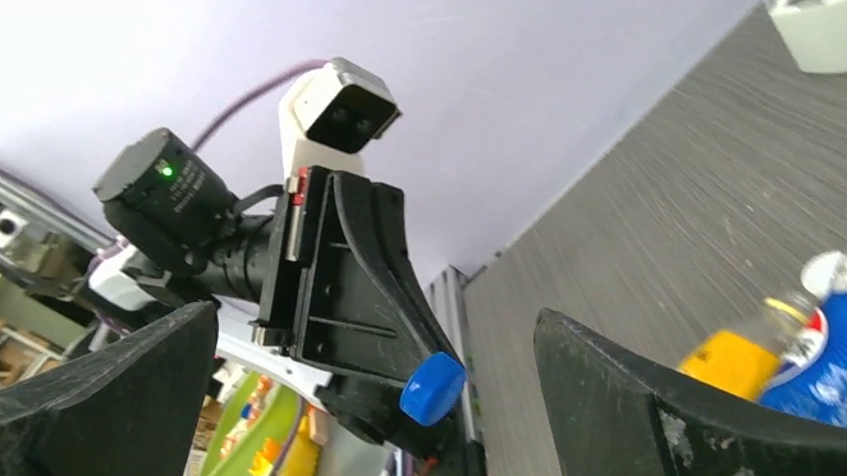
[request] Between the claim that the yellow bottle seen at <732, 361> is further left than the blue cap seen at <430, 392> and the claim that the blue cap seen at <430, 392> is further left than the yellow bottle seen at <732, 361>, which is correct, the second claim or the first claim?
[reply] the second claim
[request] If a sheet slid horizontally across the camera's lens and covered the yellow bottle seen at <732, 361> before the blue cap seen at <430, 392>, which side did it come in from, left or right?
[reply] right
